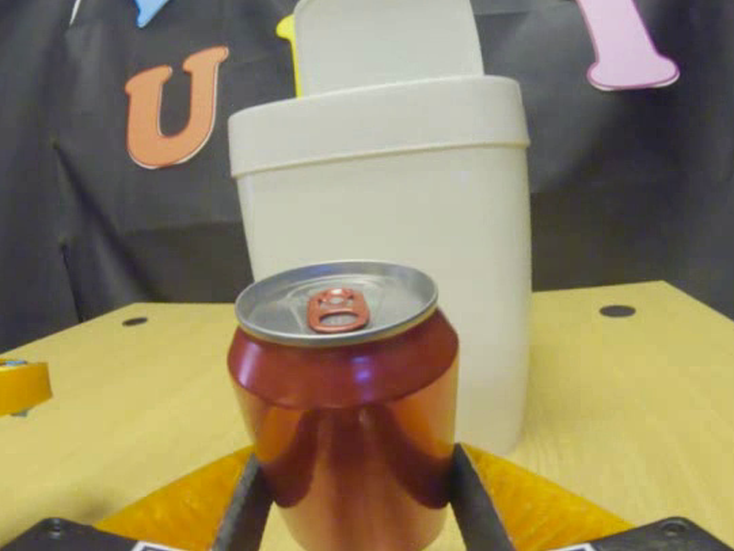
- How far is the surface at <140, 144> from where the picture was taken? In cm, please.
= 90.1
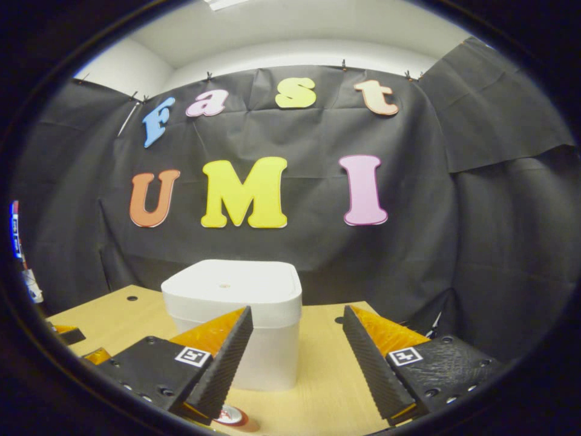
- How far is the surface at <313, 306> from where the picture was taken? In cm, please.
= 69.3
